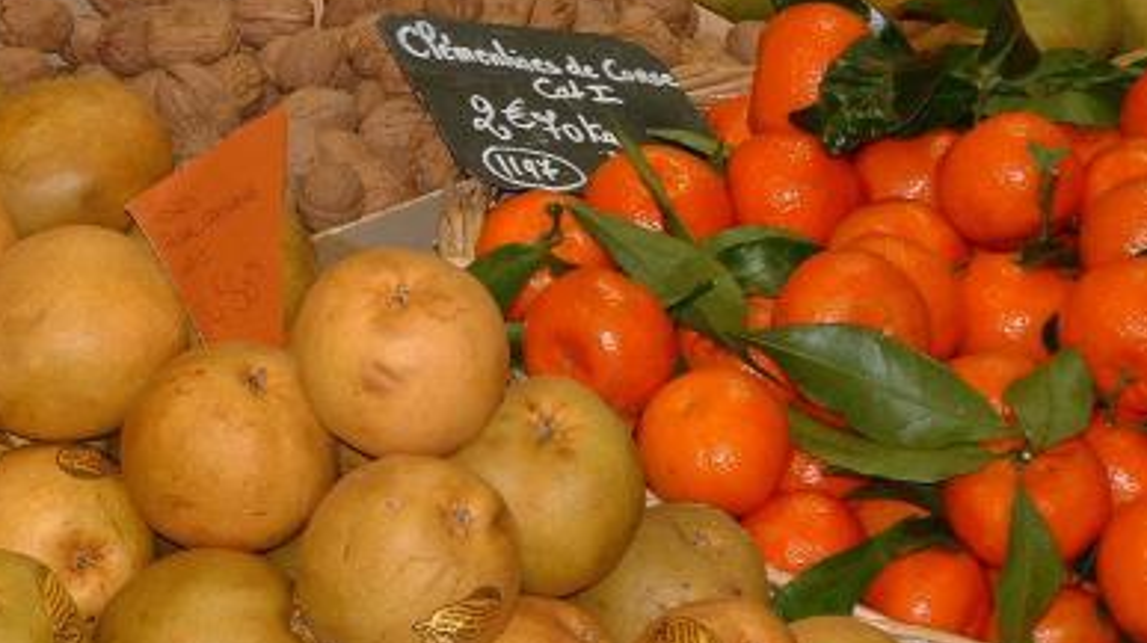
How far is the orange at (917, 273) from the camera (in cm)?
193.9
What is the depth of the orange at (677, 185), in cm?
209.0
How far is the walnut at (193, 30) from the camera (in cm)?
234.8
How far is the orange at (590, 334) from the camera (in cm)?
185.8
